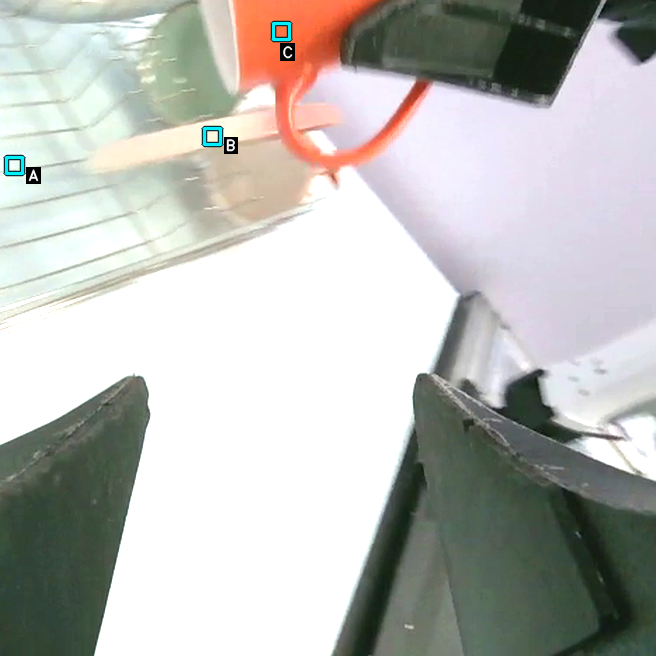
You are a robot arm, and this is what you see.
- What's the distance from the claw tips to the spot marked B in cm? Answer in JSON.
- {"answer_cm": 26.0}
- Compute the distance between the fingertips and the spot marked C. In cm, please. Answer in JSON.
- {"answer_cm": 11.7}
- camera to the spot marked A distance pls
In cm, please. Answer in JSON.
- {"answer_cm": 45.5}
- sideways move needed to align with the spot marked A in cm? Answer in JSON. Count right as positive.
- {"right_cm": -22.3}
